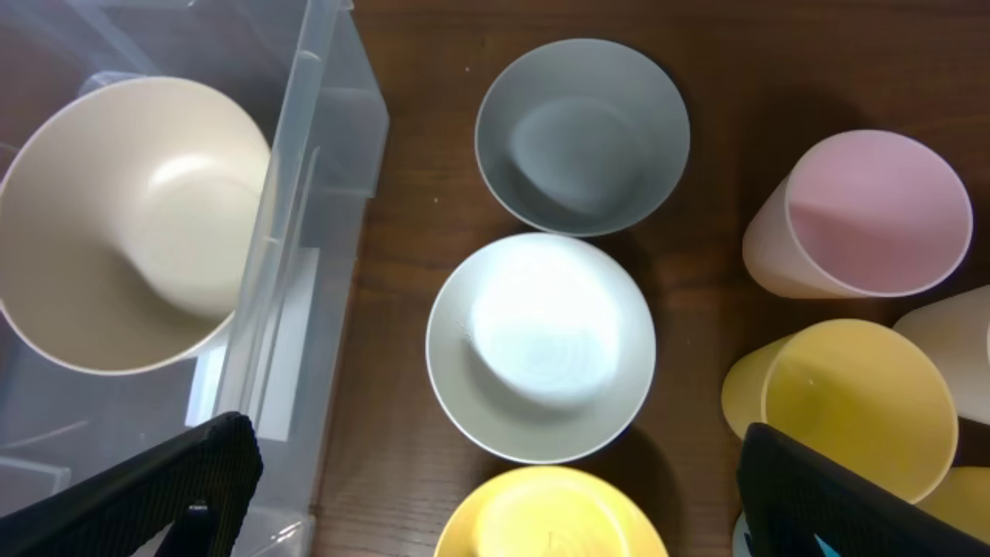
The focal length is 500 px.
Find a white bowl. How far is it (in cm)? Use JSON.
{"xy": [542, 339], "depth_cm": 30.4}
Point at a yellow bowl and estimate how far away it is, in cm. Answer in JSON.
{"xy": [545, 511], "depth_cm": 28.7}
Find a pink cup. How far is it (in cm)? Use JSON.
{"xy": [860, 229], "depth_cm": 27.3}
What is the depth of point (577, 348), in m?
0.301
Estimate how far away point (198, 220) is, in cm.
31.5
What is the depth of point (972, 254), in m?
0.287
